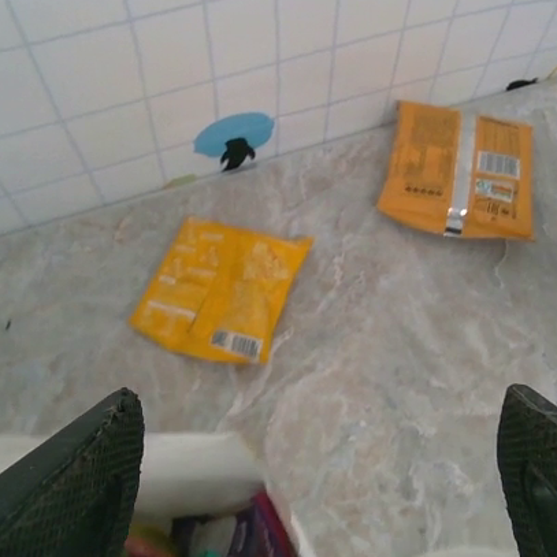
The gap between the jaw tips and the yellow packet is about 40.2 cm.
